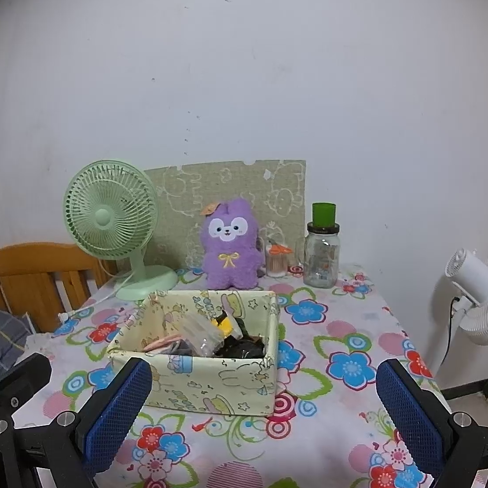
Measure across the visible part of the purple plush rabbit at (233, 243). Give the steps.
True span ≈ 12.3 cm
Endpoints: (203, 245), (255, 242)
Span in the image = √((255 - 203)² + (245 - 242)²) = 52 px
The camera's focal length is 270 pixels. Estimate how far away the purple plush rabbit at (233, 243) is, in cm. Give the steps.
Distance = focal length × true span / span in the image = 270 × 12.3 / 52 = 63.9 cm
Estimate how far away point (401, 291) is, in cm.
76.8
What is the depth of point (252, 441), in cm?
27.5
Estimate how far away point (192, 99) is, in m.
0.55
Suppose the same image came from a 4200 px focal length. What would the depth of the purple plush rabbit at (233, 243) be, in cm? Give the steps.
Distance = focal length × true span / span in the image = 4200 × 12.3 / 52 = 993.5 cm
